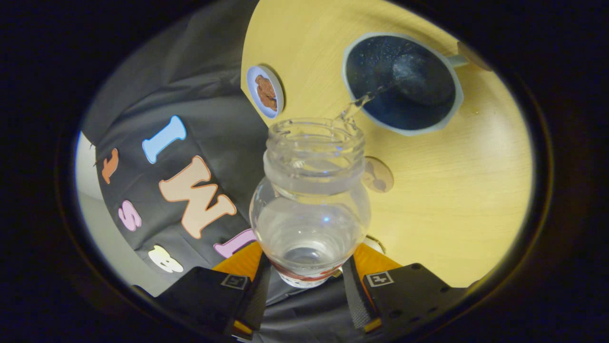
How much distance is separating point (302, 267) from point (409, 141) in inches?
8.35

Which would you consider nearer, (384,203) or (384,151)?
(384,151)

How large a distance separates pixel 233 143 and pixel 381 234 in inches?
27.17

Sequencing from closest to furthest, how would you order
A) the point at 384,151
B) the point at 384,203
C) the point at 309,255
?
the point at 309,255
the point at 384,151
the point at 384,203

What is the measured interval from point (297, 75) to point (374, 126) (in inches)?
7.71

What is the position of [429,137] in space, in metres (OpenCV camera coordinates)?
(0.155, -0.059, 0.148)

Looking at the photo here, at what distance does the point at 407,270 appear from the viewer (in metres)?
0.063

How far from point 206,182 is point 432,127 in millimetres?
718

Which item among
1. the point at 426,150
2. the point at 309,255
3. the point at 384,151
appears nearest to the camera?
the point at 309,255

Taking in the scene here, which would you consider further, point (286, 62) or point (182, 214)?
point (182, 214)

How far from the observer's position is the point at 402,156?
0.203m

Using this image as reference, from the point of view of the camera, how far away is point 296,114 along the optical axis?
0.359 m

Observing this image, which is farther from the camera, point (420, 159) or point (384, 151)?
point (384, 151)

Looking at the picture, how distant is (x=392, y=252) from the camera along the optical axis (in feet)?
1.332

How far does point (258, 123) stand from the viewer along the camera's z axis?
2.133ft

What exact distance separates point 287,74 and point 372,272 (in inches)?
15.32

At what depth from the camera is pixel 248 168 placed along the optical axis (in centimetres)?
63.7

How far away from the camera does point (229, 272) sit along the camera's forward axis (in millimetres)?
73

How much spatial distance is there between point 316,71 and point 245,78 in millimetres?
385

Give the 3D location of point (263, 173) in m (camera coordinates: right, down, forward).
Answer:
(-0.195, -0.022, 0.662)

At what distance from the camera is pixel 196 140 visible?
550 millimetres

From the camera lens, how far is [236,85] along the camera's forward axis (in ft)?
1.940

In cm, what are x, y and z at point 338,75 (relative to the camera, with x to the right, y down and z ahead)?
(4.7, -18.3, 19.0)
